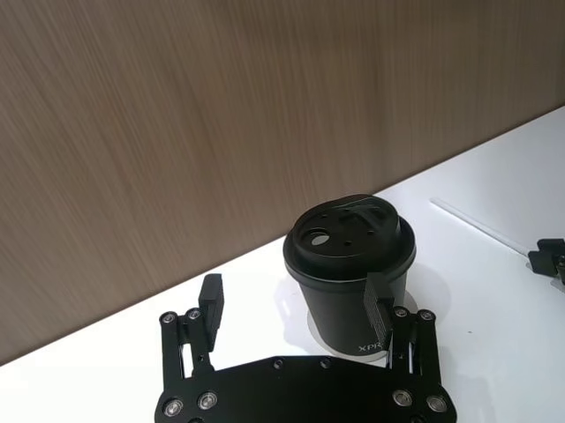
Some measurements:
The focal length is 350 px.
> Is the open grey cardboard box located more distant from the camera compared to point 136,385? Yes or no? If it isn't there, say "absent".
absent
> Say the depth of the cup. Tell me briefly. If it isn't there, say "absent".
Close to 20.5 cm.
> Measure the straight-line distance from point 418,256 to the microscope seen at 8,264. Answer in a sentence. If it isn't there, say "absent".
absent
